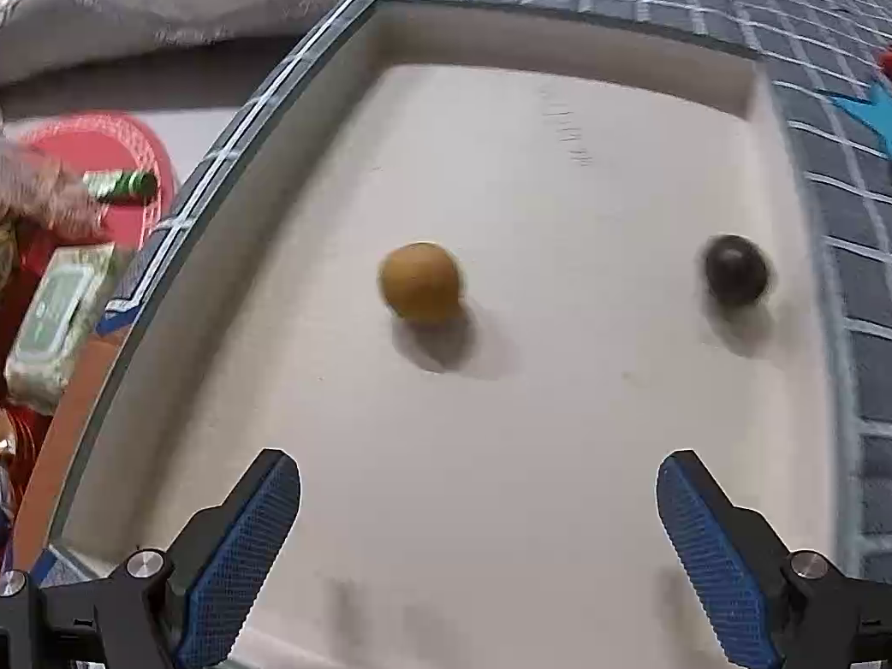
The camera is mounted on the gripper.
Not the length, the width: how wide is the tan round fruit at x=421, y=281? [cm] Just about 2.6 centimeters.
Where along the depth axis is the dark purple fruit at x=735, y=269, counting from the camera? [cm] That's 15.7 centimeters.
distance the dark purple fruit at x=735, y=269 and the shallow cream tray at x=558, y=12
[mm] The distance is about 165 millimeters.
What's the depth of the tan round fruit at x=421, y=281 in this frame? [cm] 15.6 centimeters.
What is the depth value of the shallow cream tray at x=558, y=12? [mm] Close to 236 millimeters.
